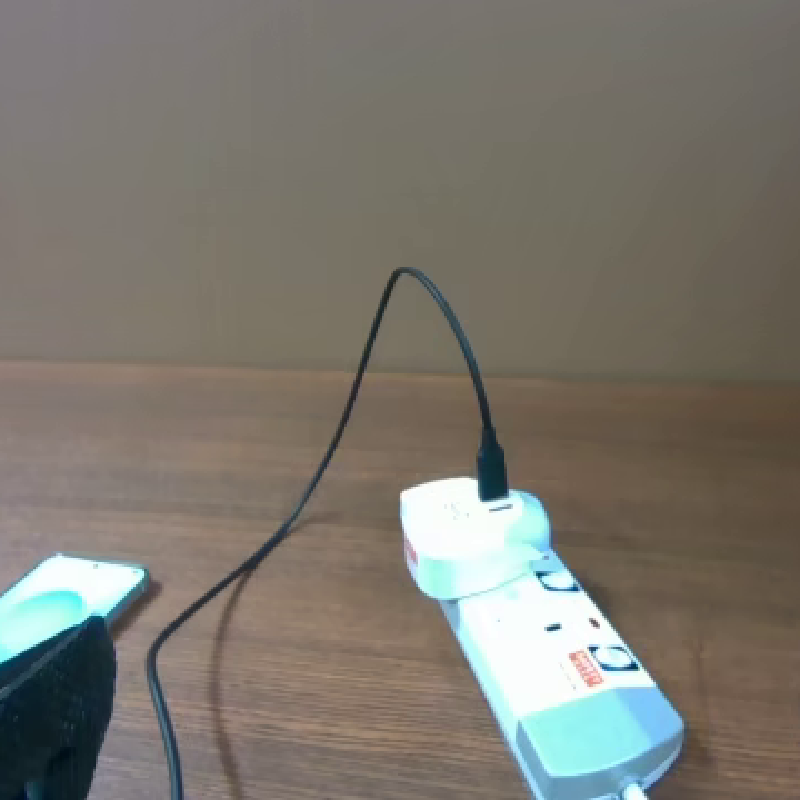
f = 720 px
Is the phone positioned less than 90 cm from the arm's fingertips? (yes/no)
Yes

